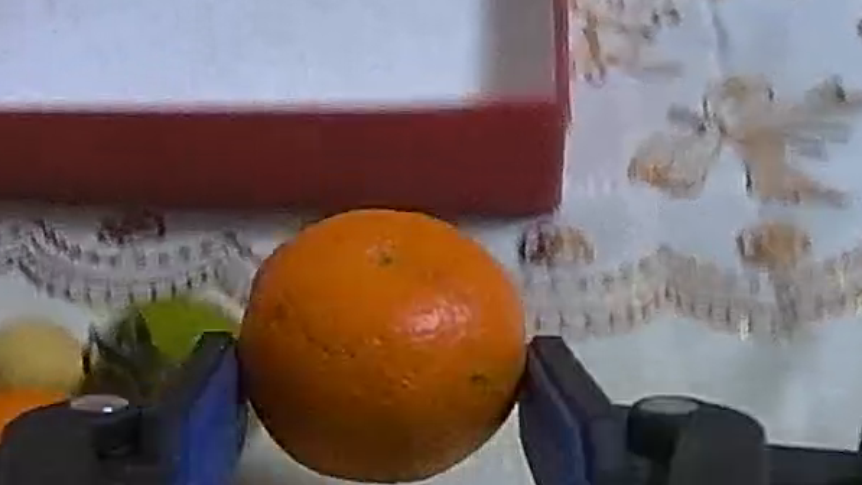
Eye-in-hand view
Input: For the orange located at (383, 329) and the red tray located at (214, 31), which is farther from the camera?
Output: The red tray
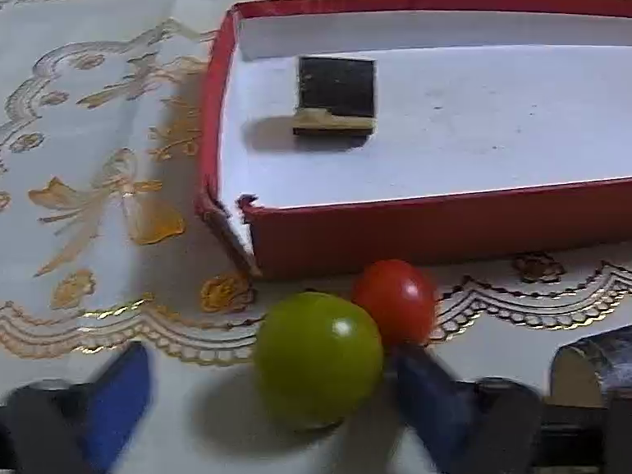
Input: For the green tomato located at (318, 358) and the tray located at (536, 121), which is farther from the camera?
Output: The tray
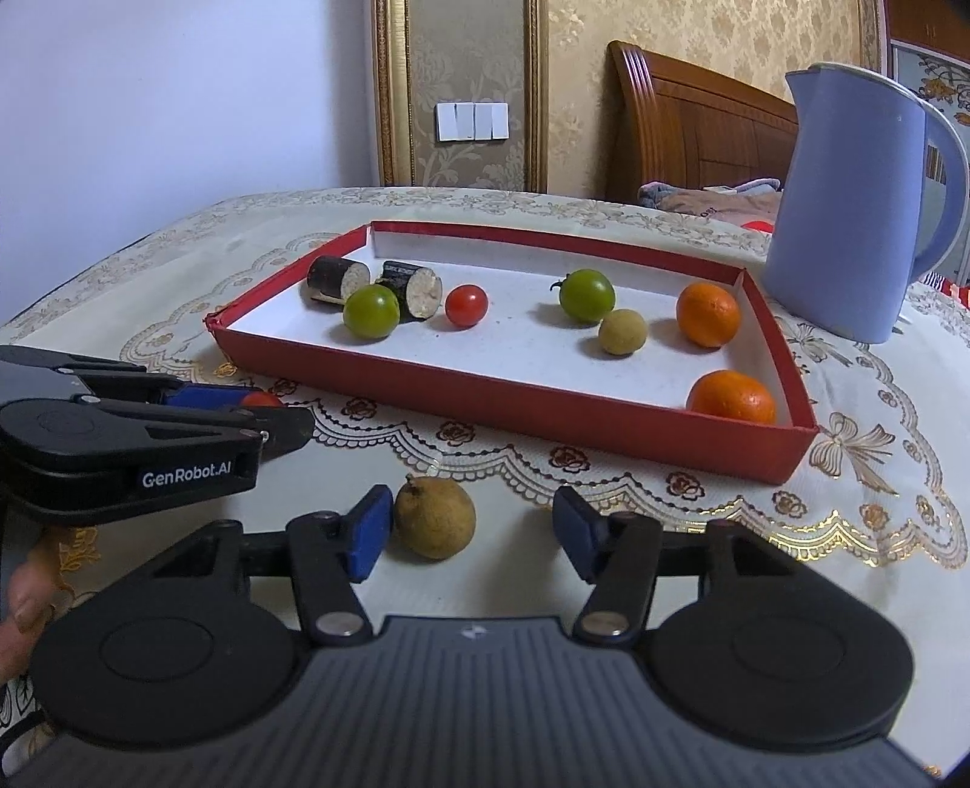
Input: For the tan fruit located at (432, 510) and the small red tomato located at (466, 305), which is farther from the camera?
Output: The small red tomato
